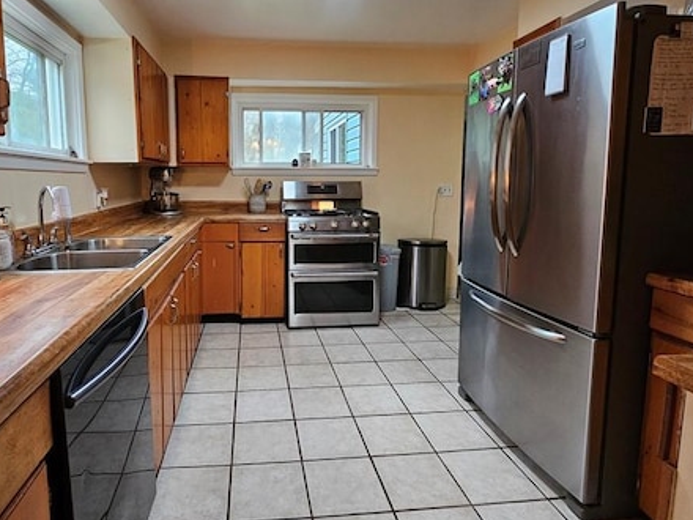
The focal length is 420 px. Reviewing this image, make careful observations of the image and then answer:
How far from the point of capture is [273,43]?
3.50 metres

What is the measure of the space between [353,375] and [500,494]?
105 cm

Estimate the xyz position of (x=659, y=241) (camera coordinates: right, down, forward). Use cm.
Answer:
(103, -7, 159)

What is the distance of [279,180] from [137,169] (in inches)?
51.5

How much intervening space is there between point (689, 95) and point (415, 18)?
2.14m

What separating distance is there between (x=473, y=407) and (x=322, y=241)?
62.8 inches

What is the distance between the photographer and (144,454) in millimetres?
1347

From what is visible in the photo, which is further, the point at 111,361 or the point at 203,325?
the point at 203,325

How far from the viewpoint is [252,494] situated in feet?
5.38

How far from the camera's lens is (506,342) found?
2.03m

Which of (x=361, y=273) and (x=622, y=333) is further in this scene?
(x=361, y=273)

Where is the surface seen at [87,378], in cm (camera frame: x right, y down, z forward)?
(-59, 27, 89)

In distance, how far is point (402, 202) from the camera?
169 inches

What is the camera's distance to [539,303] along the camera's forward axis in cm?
181

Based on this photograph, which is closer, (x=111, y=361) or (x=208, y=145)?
(x=111, y=361)

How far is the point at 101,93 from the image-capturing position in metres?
2.41

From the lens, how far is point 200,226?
3164 mm

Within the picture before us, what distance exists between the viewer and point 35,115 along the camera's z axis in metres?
1.98

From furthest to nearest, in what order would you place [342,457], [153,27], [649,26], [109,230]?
[153,27], [109,230], [342,457], [649,26]

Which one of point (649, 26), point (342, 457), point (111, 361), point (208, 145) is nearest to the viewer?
point (111, 361)

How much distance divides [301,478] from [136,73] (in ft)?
8.21

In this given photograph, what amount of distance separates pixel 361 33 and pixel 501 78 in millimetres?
1902

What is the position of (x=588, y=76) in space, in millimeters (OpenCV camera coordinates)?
(806, -633, 1520)
